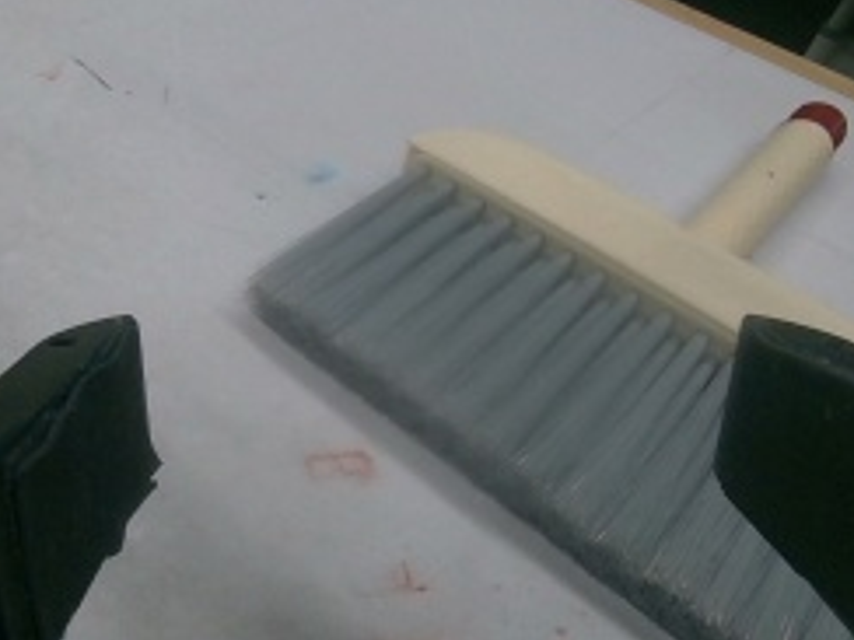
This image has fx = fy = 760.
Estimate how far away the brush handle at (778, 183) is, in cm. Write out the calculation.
Actual size: about 2.1 cm
Endpoints: (751, 158), (797, 201)
Size in pixels = sqrt((797 - 751)^2 + (201 - 158)^2) = 63 px
Depth = focal length * actual size / size in pixels = 760 * 2.1 / 63 = 25.3 cm
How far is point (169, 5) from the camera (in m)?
0.298
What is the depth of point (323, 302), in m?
0.177
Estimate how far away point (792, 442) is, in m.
0.086
